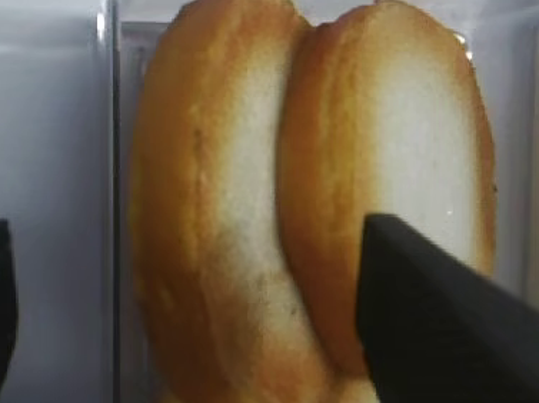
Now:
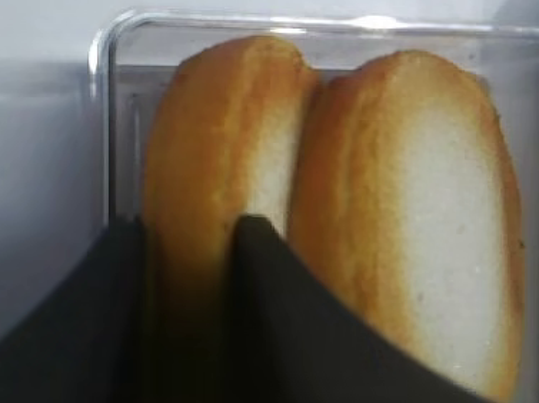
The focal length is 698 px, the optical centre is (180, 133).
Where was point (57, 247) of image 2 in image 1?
[66, 184]
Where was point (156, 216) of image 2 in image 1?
[150, 130]
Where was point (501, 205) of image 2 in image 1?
[469, 153]
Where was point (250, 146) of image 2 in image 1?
[235, 74]
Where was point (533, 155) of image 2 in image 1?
[512, 122]
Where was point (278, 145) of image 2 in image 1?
[261, 78]
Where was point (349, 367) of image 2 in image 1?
on the gripper
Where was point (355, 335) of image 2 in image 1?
on the gripper
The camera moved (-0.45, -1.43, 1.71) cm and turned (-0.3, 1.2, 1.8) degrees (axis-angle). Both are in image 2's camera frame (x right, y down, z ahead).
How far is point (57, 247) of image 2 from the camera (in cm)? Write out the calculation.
Match in image 1: (66, 184)
Lens distortion: small
With the camera's turn undone = (66, 184) rotated by (0.3, -1.2, -1.8) degrees = (53, 184)
Parallax in y = 184 - 247 = -63 px
Pixels from centre = 184 - 133 = 51 px
Depth = (focal length * move down - pixels from centre * move ahead) / parallax = (698 * (-1.43) - 51 * 1.71) / (-63) = (-998.14 - 87.21) / (-63) = -1085.35 / (-63) = 17.2 cm
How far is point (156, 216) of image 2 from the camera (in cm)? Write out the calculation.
Match in image 1: (150, 130)
Lens distortion: small
With the camera's turn undone = (150, 130) rotated by (0.3, -1.2, -1.8) degrees = (135, 128)
Parallax in y = 128 - 216 = -88 px
Pixels from centre = 128 - 133 = -5 px
Depth = (focal length * move down - pixels from centre * move ahead) / parallax = (698 * (-1.43) - (-5) * 1.71) / (-88) = (-998.14 - (-8.55)) / (-88) = -989.59 / (-88) = 11.2 cm
